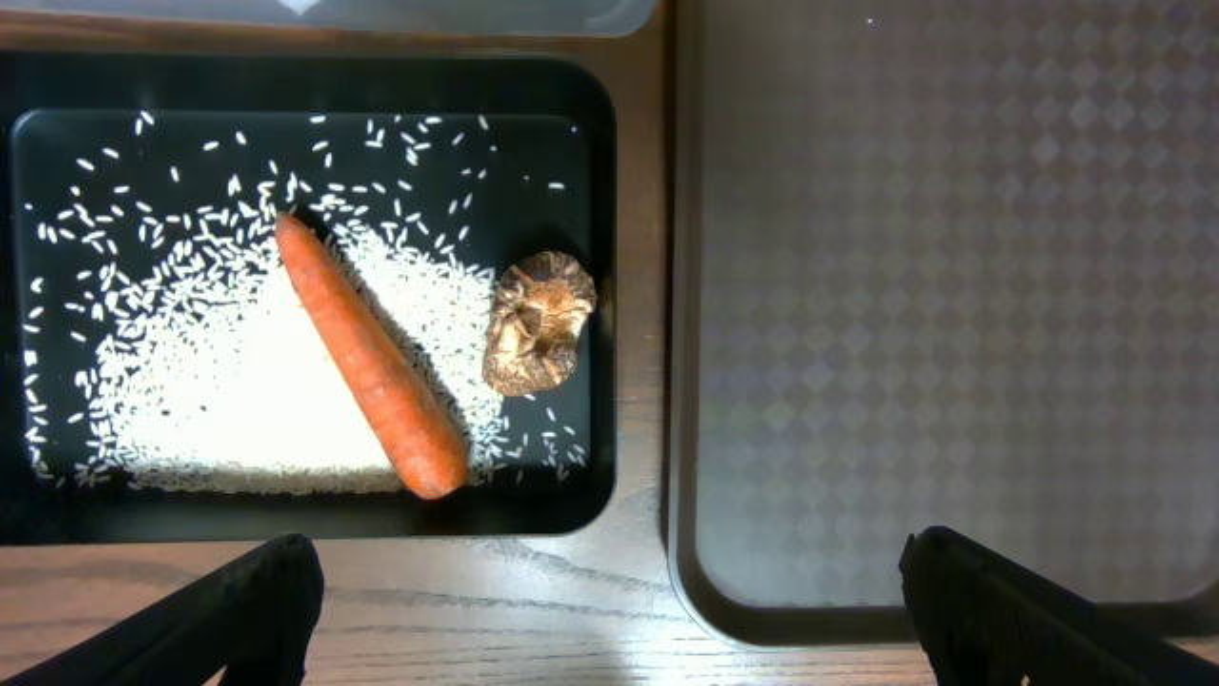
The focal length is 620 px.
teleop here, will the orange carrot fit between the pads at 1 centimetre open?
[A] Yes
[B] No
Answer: [B] No
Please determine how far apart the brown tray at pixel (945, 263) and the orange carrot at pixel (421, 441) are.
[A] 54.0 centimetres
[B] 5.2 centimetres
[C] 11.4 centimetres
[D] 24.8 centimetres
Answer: [D] 24.8 centimetres
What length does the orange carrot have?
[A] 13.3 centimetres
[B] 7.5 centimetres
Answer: [A] 13.3 centimetres
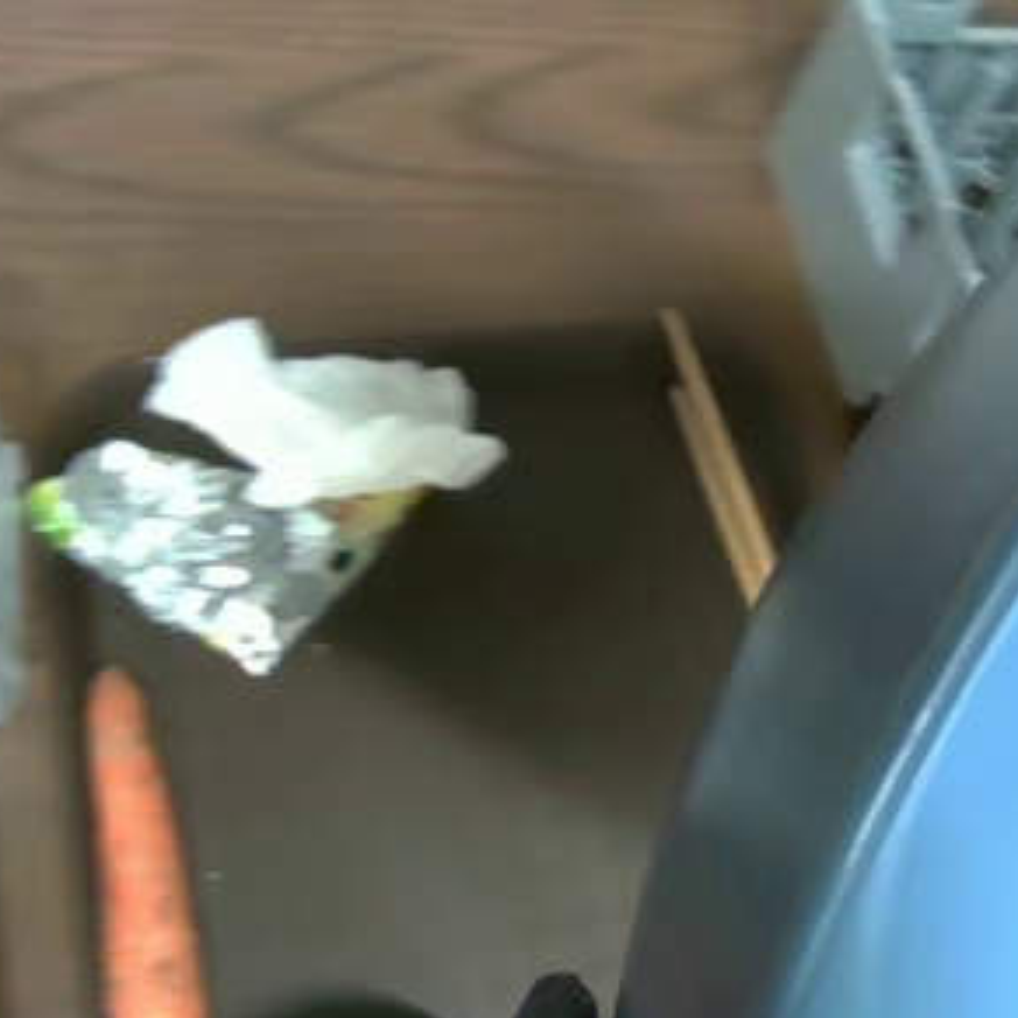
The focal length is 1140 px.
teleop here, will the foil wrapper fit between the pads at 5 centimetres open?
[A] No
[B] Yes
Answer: [A] No
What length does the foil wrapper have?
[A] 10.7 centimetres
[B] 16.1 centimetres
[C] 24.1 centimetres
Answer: [A] 10.7 centimetres
